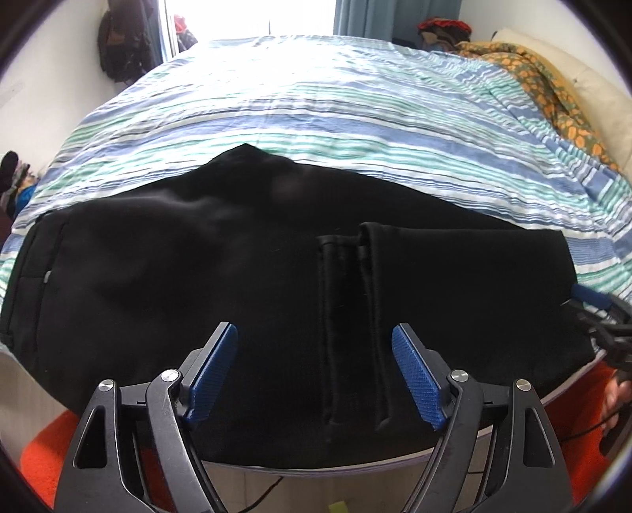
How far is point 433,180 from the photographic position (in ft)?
0.840

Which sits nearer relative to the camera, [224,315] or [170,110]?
[224,315]

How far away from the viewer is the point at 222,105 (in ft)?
1.075

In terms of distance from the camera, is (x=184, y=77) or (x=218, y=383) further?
(x=184, y=77)

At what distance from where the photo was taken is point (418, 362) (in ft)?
0.275

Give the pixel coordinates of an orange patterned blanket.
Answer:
(545,91)

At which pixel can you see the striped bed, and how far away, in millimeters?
[336,118], 310 millimeters

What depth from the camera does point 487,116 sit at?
47.4 centimetres

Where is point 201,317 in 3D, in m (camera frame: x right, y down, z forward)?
(-0.071, 0.036, 0.142)

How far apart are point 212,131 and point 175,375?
0.322 meters

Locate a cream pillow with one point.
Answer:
[600, 91]

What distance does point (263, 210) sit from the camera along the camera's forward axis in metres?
0.186

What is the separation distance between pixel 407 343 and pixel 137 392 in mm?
110

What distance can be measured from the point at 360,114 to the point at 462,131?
0.235 m

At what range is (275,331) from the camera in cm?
13.9

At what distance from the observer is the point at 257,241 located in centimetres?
17.2

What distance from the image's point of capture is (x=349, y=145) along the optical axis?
273 mm

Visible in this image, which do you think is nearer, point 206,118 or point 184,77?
point 206,118

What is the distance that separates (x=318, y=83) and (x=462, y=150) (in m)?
0.299

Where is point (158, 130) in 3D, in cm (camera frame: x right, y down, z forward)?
(-25.5, -21.7, 30.3)

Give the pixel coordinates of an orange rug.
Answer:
(44, 458)
